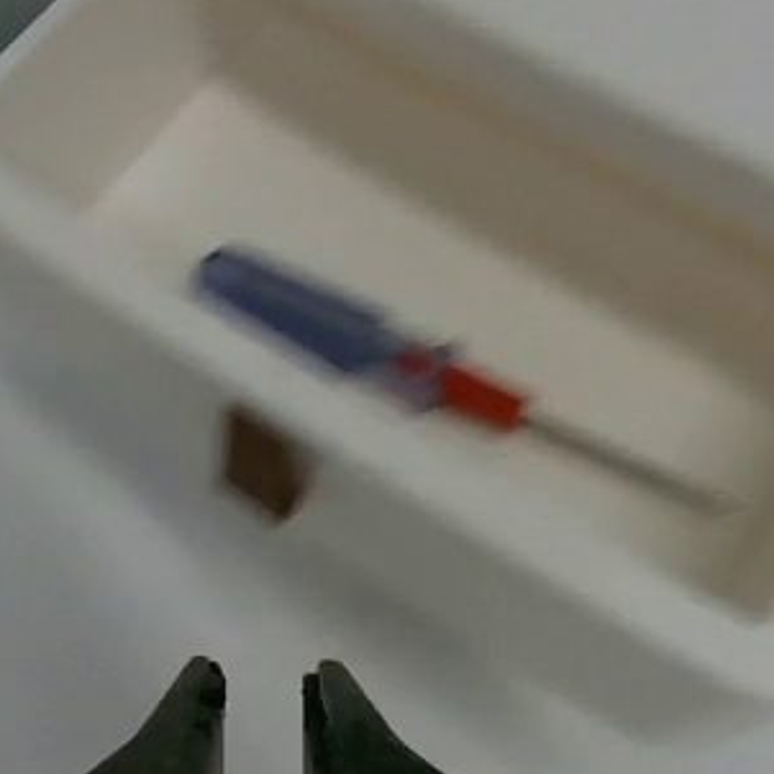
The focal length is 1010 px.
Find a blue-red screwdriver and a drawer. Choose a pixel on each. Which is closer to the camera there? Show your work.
Blue-red screwdriver: at (429, 375), depth ~ 27.9 cm
Drawer: at (467, 524), depth ~ 21.9 cm
Depths: 21.9 < 27.9
Answer: drawer
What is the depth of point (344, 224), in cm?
31.2
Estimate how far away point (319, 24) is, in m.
0.313
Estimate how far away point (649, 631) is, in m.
0.213
